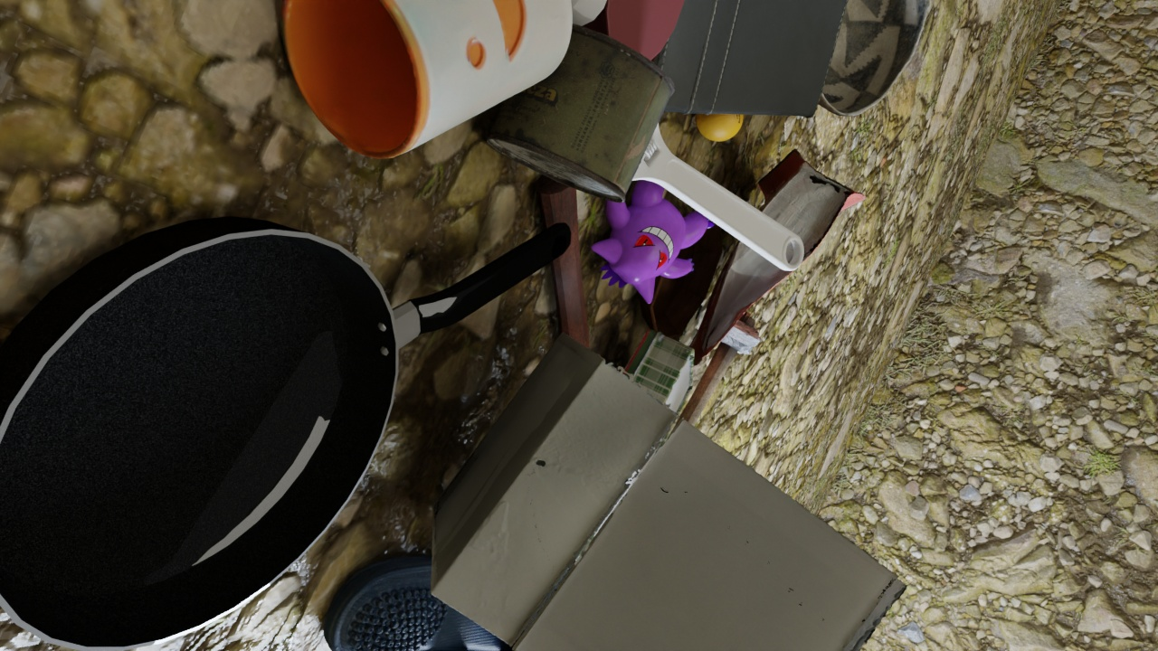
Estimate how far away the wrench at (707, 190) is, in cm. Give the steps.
Opposite edges: (644, 152), (795, 269)
Actual size across the view: about 15.1 cm
Apparent size = sqrt((795 - 644)^2 + (269 - 152)^2) = 191 px
Focal length: about 830 px
Depth = focal length * actual size / apparent size = 830 * 15.1 / 191 = 65.6 cm
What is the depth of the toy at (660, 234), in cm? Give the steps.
Opposite edges: (663, 188), (611, 284)
Actual size across the view: about 8.8 cm
Apparent size = sqrt((663 - 611)^2 + (284 - 188)^2) = 109 px
Depth = focal length * actual size / apparent size = 830 * 8.8 / 109 = 67.0 cm
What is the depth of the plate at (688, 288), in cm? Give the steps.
Opposite edges: (719, 229), (653, 330)
Actual size across the view: about 11.6 cm
Apparent size = sqrt((719 - 653)^2 + (330 - 229)^2) = 121 px
Depth = focal length * actual size / apparent size = 830 * 11.6 / 121 = 79.6 cm
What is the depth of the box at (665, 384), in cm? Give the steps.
Opposite edges: (665, 334), (577, 558)
Actual size across the view: about 21.5 cm
Apparent size = sqrt((665 - 577)^2 + (558 - 334)^2) = 241 px
Depth = focal length * actual size / apparent size = 830 * 21.5 / 241 = 74.0 cm
